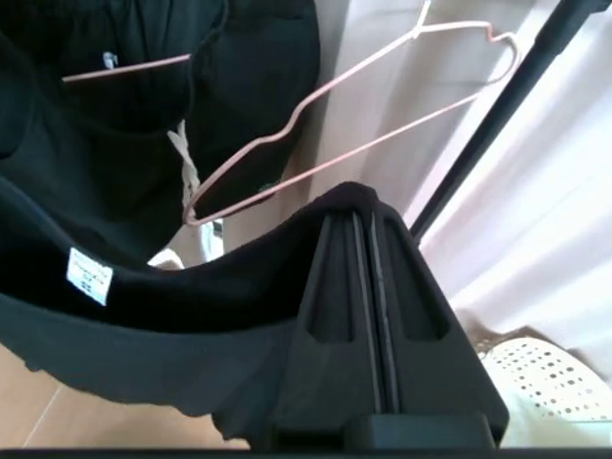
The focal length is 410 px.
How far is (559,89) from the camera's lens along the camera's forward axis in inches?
22.87

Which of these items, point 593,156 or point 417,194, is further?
point 417,194

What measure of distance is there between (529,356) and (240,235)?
0.89m

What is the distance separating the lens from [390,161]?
30.13 inches

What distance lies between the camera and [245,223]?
1.04 metres

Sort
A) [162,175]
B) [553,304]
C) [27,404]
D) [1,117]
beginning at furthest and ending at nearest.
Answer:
1. [27,404]
2. [553,304]
3. [162,175]
4. [1,117]

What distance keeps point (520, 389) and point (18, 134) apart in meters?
1.44

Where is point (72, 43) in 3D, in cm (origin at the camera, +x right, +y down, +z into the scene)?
(-23.1, -18.5, 42.4)

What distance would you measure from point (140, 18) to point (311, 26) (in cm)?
20.7

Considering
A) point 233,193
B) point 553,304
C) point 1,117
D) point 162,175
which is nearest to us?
point 1,117

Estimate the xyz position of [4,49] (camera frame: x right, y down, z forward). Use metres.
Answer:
(-0.245, -0.147, 0.351)

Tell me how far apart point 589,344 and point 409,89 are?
0.88 meters

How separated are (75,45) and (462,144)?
0.51m

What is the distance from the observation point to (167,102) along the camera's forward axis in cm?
50.0

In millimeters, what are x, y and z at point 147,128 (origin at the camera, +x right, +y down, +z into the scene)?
(-187, -121, 505)

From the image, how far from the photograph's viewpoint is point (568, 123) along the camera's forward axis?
0.60m

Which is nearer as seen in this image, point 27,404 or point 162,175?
point 162,175

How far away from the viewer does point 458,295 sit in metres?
0.99

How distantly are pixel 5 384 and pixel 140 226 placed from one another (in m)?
0.90

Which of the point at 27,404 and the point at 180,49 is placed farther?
the point at 27,404

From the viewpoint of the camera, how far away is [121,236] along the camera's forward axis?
0.61m

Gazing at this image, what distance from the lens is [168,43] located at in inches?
18.64

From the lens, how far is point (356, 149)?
73.9 cm
